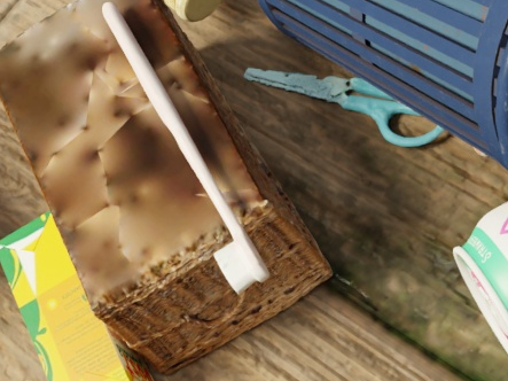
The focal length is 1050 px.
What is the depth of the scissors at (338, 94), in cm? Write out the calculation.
Edge pixels: (252, 67), (428, 144)
Actual size parallel to the image plane ≈ 11.4 cm
Size in the image = √((428 − 252)² + (144 − 67)²) = 192 px
Depth = focal length × actual size ÷ size in the image = 1050 × 11.4 ÷ 192 = 62.3 cm
